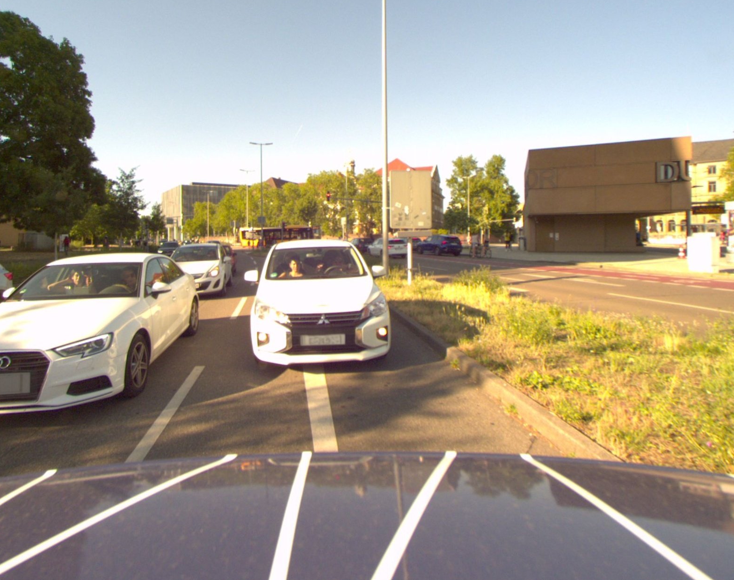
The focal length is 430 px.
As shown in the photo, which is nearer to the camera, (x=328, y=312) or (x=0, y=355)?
(x=0, y=355)

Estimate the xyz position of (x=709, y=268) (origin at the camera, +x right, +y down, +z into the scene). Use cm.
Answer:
(1239, -93, 1771)

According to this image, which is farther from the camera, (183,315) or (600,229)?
(600,229)

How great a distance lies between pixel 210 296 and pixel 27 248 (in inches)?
1604

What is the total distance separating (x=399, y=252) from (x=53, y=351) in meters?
27.1

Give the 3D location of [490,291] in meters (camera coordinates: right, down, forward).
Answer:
(2.67, -0.02, 10.12)

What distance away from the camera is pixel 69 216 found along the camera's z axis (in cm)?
1834

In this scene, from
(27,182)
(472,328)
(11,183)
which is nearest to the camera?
(472,328)

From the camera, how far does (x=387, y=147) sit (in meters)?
13.9

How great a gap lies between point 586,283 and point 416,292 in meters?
6.82

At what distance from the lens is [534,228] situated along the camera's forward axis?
35.6 metres

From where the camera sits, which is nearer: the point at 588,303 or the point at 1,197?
the point at 588,303

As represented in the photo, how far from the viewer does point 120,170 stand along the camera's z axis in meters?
29.3

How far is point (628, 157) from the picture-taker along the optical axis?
98.7 ft

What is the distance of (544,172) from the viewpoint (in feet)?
104

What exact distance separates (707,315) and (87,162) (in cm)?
3433

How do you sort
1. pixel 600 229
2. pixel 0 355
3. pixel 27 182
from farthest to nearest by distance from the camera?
1. pixel 600 229
2. pixel 27 182
3. pixel 0 355

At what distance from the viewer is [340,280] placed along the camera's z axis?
255 inches

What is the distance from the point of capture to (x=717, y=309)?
1026cm

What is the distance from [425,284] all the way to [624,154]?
23811 mm

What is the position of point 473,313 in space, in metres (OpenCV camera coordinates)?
(2.00, 0.41, 8.87)

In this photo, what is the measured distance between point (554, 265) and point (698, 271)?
21.0 ft

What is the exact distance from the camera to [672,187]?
2964cm
